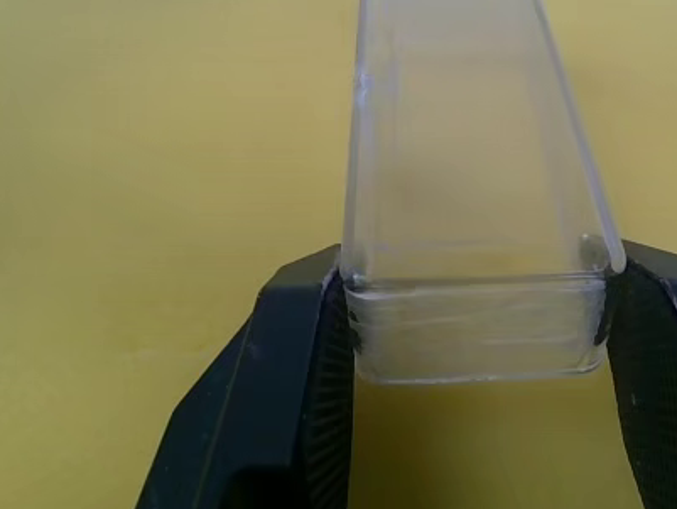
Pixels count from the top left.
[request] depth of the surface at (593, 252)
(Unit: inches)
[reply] Roughly 3.3 in from the viewpoint.
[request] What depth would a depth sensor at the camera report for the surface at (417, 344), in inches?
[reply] 3.4 in from the camera.
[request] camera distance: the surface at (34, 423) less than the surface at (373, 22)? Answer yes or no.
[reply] Yes
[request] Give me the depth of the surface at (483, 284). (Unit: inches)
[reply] The depth is 3.2 in.
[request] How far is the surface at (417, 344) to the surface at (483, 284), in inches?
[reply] ~0.5 in
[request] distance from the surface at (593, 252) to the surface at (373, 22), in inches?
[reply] approx 2.8 in
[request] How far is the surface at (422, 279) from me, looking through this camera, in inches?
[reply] That's 3.2 in.
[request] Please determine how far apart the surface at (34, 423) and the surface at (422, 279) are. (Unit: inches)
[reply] They're about 2.2 in apart.
